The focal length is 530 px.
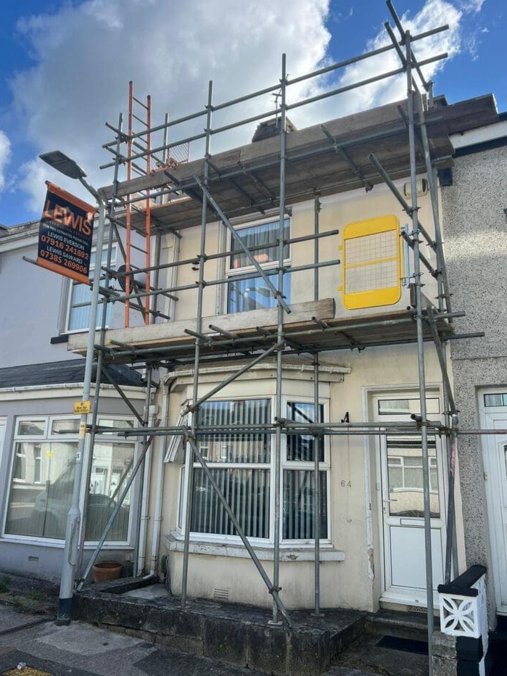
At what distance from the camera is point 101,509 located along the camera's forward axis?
310 inches

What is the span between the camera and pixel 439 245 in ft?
19.5

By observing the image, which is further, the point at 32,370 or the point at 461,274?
the point at 32,370

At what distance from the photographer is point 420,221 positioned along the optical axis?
21.9ft

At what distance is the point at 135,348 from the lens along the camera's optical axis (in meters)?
6.88

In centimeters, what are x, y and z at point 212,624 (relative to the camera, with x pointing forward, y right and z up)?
(521, -41, -282)

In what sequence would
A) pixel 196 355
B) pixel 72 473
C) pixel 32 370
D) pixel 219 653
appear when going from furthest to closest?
pixel 32 370 → pixel 72 473 → pixel 196 355 → pixel 219 653

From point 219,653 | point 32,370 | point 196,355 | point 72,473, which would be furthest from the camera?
point 32,370

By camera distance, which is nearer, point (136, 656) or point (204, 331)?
point (136, 656)

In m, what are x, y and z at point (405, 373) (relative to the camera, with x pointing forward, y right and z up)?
(6.37, 1.83, -0.43)

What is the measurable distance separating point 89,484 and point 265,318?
340 centimetres

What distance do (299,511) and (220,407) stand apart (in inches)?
65.3

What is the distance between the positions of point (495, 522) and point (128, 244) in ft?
19.8

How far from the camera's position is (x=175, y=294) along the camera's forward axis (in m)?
8.39

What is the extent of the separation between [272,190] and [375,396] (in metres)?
3.16

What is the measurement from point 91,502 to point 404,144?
6.52 meters

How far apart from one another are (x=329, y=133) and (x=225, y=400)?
139 inches

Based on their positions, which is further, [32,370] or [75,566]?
[32,370]

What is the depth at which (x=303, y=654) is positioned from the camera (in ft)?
15.5

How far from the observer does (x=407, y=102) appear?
568 centimetres

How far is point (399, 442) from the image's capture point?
643 centimetres

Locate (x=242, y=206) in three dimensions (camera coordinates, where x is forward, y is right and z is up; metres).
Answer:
(7.78, -0.16, 1.94)

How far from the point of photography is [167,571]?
269 inches
